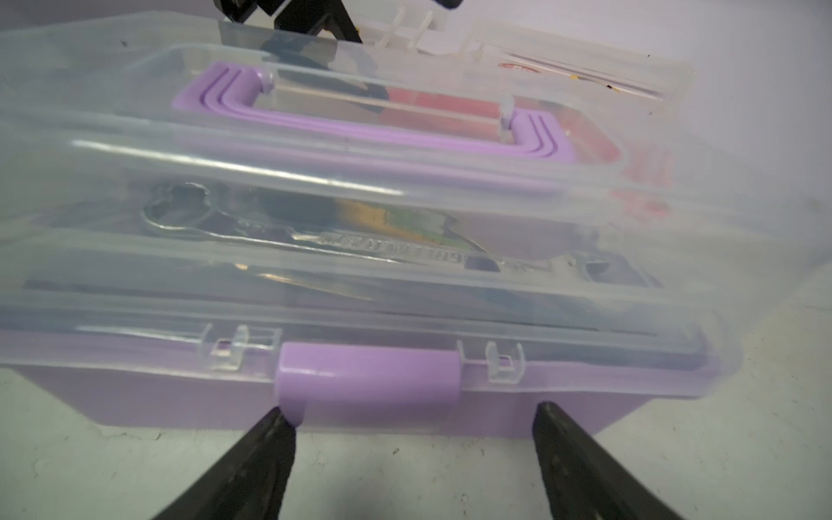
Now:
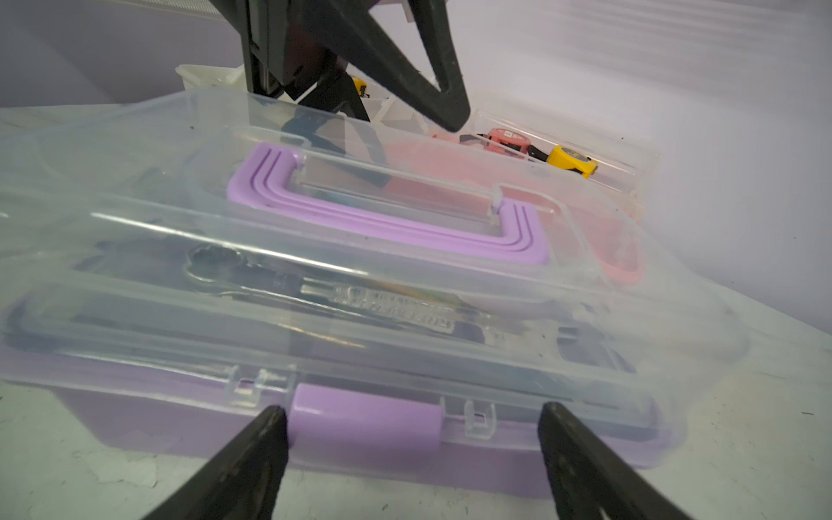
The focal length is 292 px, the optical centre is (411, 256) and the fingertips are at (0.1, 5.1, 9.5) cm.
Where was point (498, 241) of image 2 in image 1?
[514, 149]
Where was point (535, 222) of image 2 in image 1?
[557, 130]
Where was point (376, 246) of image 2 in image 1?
[364, 157]
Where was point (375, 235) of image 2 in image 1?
[360, 140]
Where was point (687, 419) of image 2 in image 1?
[741, 344]
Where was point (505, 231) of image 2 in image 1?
[521, 140]
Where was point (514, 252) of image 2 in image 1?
[535, 157]
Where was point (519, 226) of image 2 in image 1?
[538, 135]
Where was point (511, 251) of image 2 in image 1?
[531, 157]
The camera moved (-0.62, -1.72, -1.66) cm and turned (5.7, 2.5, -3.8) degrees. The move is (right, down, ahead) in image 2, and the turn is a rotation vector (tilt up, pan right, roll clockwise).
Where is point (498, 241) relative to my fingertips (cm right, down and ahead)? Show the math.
Same point in image 1: (514, 149)
Lens distortion: small, but non-square pixels can throw off triangulation
Depth ≈ 11.5 cm
Right of the camera = (x - centre x) · depth / focal length = (498 - 411) · 11.5 / 292 = 3.4 cm
Down from the camera = (y - centre y) · depth / focal length = (241 - 256) · 11.5 / 292 = -0.6 cm
Offset = (right, down, depth) - fingertips = (3.4, -0.6, 11.5) - (0.1, 5.1, 9.5) = (3.3, -5.7, 2.0) cm
Would closing now pinch that exact spot? no
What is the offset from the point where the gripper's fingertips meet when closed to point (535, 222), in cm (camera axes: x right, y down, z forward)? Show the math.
Same point in image 1: (557, 130)
Lens distortion: small, but non-square pixels can throw off triangulation
Depth ≈ 12.3 cm
Right of the camera = (x - centre x) · depth / focal length = (535 - 411) · 12.3 / 292 = 5.2 cm
Down from the camera = (y - centre y) · depth / focal length = (222 - 256) · 12.3 / 292 = -1.4 cm
Offset = (right, down, depth) - fingertips = (5.2, -1.4, 12.3) - (0.1, 5.1, 9.5) = (5.1, -6.5, 2.8) cm
Would closing now pinch that exact spot? no
